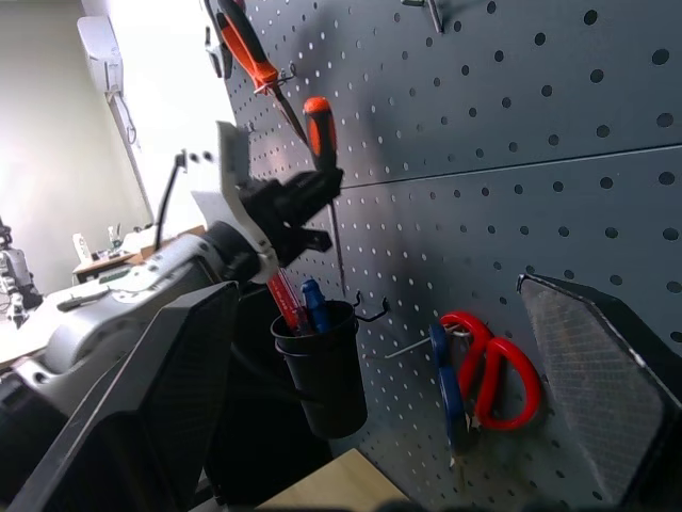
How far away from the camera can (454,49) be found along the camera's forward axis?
236 millimetres

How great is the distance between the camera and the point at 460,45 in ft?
0.757

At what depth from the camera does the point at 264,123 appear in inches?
20.45

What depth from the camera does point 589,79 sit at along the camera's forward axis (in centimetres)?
17.8

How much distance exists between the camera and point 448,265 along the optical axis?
30.5cm

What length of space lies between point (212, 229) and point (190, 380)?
0.227 m

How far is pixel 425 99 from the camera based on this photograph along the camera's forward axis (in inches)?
10.61

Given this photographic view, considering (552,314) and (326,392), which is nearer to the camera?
(552,314)

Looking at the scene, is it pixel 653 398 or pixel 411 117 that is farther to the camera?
pixel 411 117

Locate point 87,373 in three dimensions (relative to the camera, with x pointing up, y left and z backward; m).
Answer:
(-0.065, 0.135, -0.228)

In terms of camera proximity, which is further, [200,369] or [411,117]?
[411,117]

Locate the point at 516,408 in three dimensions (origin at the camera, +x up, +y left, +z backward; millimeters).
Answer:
(-103, -122, -282)

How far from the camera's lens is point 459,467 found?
0.377 m

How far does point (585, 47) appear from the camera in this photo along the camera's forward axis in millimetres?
175

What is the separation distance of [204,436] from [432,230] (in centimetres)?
25.3

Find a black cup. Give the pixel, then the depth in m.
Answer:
(321, 368), 0.369 m

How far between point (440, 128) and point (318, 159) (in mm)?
119

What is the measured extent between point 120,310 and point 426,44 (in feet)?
0.783
